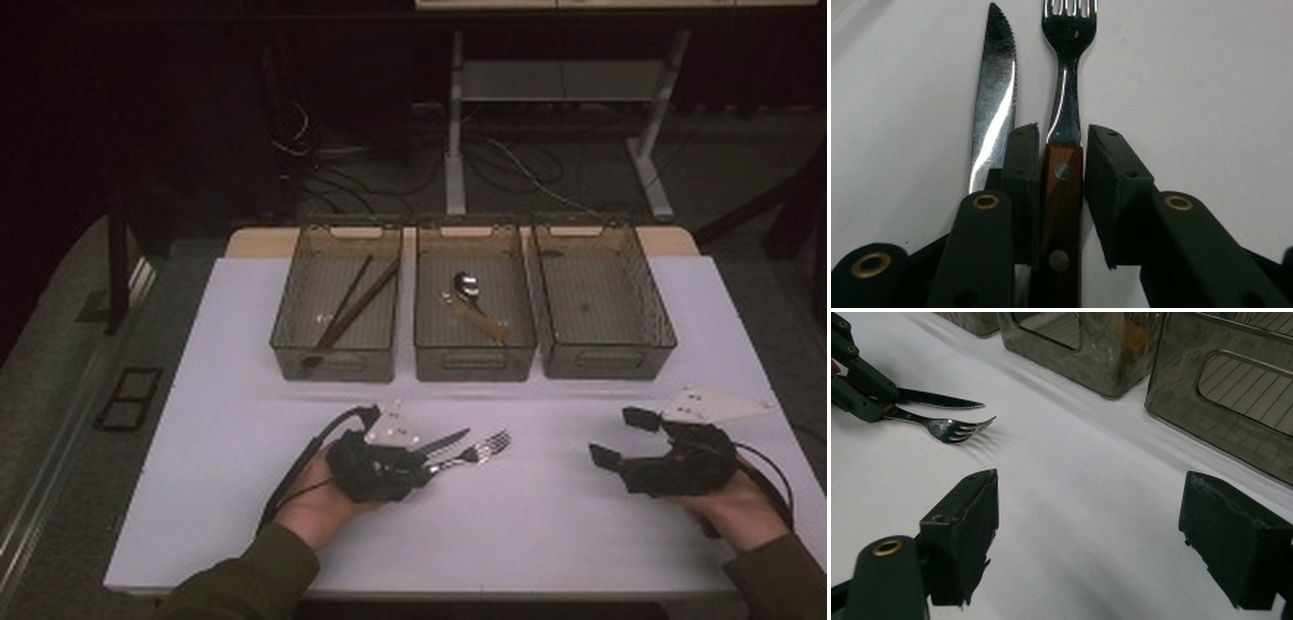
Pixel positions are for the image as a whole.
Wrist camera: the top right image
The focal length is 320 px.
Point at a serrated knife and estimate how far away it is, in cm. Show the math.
Pixel: (994, 94)
Edge pixels: (977, 97), (1015, 101)
Apparent span = sqrt((1015 - 977)^2 + (101 - 97)^2) = 38 px
Physical span ≈ 1.5 cm
Distance = focal length * physical span / apparent span = 320 * 1.5 / 38 = 12.6 cm
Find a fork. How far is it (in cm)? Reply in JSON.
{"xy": [1069, 28], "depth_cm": 13.8}
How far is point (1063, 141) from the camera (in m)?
0.098
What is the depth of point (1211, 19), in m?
0.147
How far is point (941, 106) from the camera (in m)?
0.123
